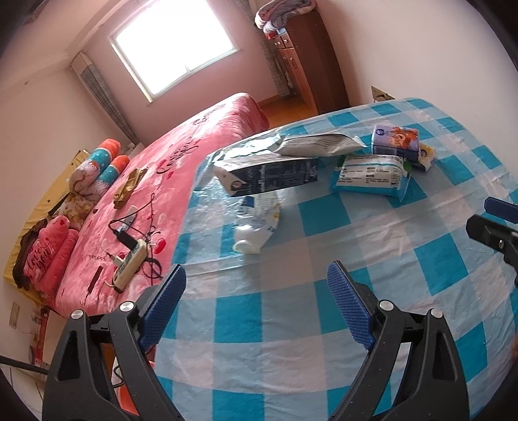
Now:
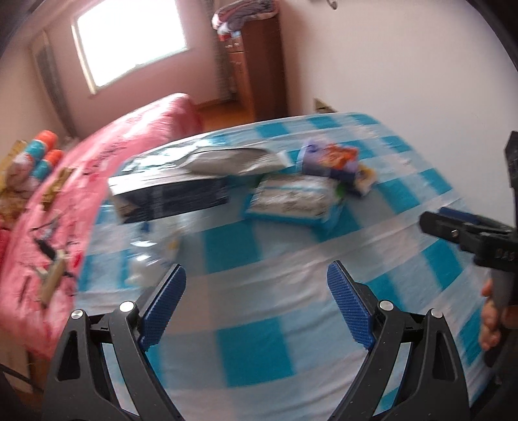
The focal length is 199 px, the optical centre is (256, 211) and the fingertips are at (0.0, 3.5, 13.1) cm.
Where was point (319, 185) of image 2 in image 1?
[390, 161]
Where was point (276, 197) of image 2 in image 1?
[358, 172]
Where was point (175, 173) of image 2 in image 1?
[270, 156]
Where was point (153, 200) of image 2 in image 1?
[258, 177]
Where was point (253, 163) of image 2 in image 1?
[336, 146]
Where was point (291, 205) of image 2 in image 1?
[370, 177]
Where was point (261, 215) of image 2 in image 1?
[347, 187]
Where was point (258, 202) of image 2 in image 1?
[345, 177]
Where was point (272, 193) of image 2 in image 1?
[353, 169]
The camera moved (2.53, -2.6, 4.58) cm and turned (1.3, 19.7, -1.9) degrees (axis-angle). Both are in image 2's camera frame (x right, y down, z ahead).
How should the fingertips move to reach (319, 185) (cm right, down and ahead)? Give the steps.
In image 1: (390, 161)
Lens distortion: too large to triangulate
Depth ≈ 19.9 cm
Right of the camera ≈ 6.6 cm
Down from the camera ≈ -2.7 cm
Offset = (right, down, depth) - fingertips = (6.6, -2.7, 19.9) - (0.0, 3.5, 13.1) = (6.6, -6.2, 6.8) cm
If I closed now, would that point be between the fingertips? no
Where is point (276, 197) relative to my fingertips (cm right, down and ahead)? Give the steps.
In image 1: (358, 172)
Lens distortion: too large to triangulate
Depth ≈ 20.6 cm
Right of the camera = (x - centre x) × depth / focal length = (276 - 256) × 20.6 / 199 = 2.1 cm
Down from the camera = (y - centre y) × depth / focal length = (197 - 211) × 20.6 / 199 = -1.4 cm
Offset = (right, down, depth) - fingertips = (2.1, -1.4, 20.6) - (0.0, 3.5, 13.1) = (2.1, -4.9, 7.5) cm
If I closed now, would that point be between the fingertips? no
